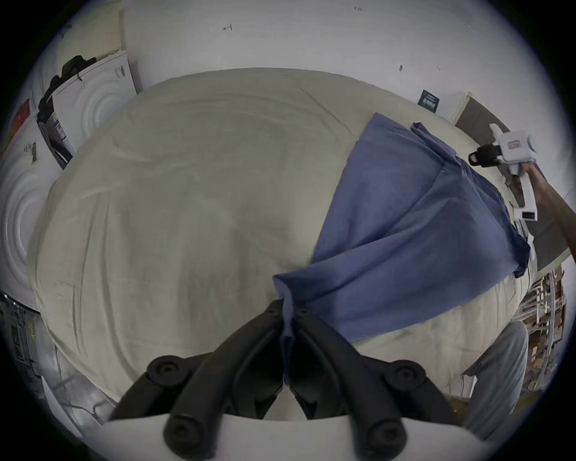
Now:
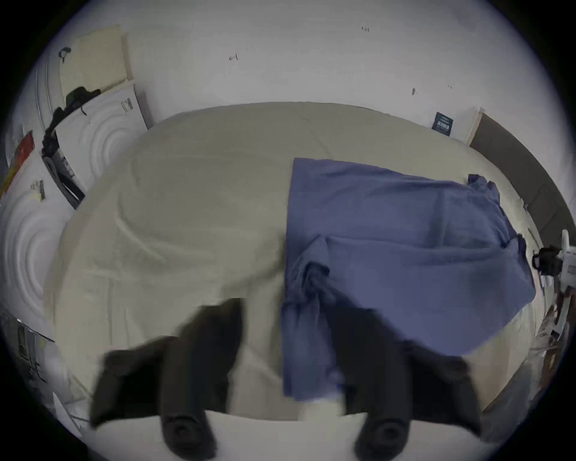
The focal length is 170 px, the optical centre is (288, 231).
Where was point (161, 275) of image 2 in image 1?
[153, 172]
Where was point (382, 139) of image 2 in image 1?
[363, 96]
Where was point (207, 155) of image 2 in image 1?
[201, 98]
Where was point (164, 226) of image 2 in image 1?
[161, 142]
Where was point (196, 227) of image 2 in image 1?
[192, 136]
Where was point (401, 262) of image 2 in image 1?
[376, 163]
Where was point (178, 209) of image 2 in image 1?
[175, 130]
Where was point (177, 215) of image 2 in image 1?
[173, 133]
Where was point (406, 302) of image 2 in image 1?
[384, 190]
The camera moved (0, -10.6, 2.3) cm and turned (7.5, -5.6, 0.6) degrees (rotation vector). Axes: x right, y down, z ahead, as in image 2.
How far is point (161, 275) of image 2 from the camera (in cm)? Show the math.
In image 1: (153, 172)
Lens distortion: too large to triangulate
Estimated depth ≈ 16.7 cm
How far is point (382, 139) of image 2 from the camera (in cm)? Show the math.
In image 1: (363, 96)
Lens distortion: too large to triangulate
Estimated depth ≈ 39.4 cm
